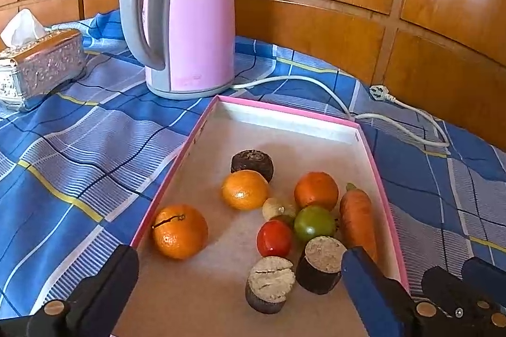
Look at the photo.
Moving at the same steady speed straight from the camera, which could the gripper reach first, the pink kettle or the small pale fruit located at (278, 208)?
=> the small pale fruit
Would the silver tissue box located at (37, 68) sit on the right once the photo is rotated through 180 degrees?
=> yes
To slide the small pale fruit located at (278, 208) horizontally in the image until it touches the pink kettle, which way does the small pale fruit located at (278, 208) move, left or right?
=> left
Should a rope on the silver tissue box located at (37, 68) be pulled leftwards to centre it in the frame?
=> no
